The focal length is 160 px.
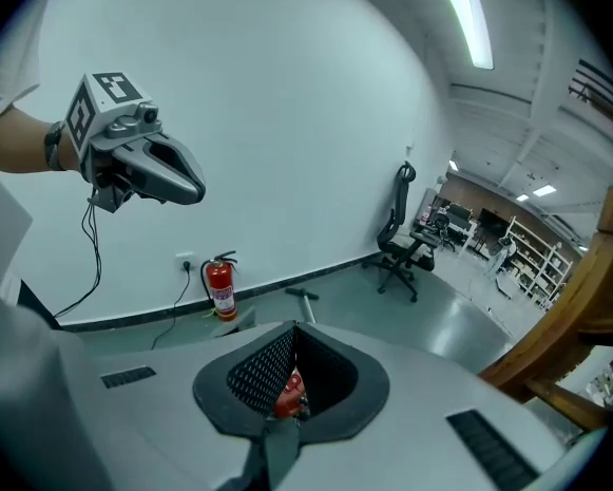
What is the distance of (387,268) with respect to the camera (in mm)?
1611

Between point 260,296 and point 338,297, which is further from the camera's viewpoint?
point 338,297

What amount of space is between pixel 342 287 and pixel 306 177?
3.263 feet

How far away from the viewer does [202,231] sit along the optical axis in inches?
26.27

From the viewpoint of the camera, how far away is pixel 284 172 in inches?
29.71

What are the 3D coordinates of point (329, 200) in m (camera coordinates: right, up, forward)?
(0.156, 0.301, 1.027)

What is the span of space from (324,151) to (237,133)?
474 millimetres

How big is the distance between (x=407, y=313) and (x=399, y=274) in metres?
0.408

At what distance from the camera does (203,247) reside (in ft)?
2.314

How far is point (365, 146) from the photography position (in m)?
0.942

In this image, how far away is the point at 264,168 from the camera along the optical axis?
687mm

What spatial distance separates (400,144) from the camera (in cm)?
112.1

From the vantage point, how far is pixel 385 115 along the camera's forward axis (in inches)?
34.76

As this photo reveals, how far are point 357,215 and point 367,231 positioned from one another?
1.038 feet

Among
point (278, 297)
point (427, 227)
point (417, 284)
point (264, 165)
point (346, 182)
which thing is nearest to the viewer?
point (264, 165)

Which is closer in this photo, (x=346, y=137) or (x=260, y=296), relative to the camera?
(x=346, y=137)

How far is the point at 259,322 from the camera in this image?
940 mm

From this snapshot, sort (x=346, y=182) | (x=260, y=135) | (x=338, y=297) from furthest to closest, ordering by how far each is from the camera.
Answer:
(x=338, y=297) > (x=346, y=182) > (x=260, y=135)

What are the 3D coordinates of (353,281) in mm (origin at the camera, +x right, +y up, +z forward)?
(466, -352, 1516)

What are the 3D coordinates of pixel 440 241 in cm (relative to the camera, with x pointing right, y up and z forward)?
(204.1, 5.4, 203.7)

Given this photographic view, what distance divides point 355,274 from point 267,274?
95.6 centimetres

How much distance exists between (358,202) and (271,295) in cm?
97.9

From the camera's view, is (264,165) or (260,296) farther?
(260,296)
